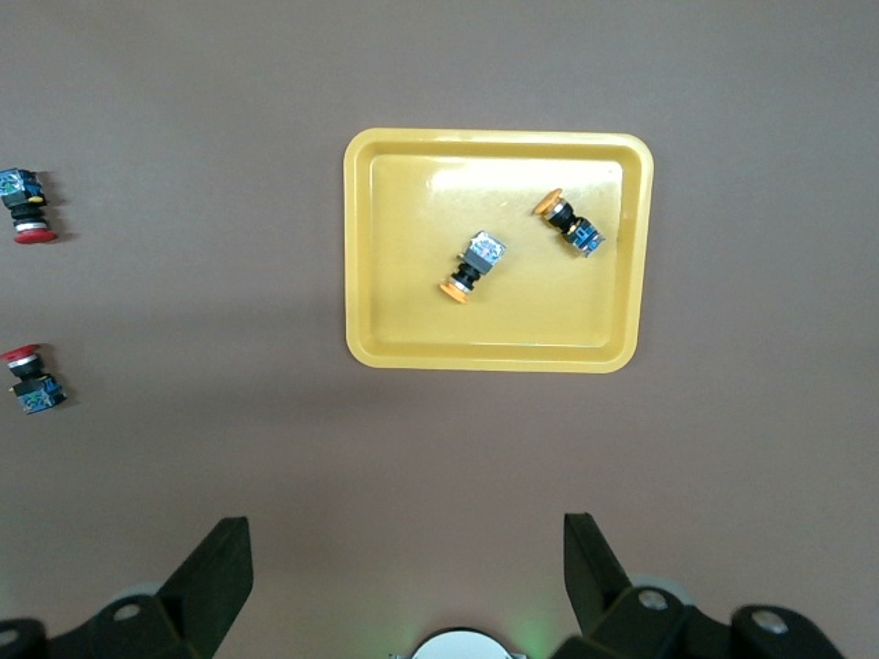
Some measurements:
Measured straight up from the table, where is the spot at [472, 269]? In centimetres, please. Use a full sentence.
Measured up from the table, the spot at [472, 269] is at 2.8cm.
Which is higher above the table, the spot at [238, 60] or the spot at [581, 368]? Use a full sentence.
The one that's higher is the spot at [581, 368].
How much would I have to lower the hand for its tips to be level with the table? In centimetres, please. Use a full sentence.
To bring its tips level with the table, the hand must descend 47.3cm.
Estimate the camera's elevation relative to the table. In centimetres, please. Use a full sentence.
The lens's height over the table is 62.1cm.
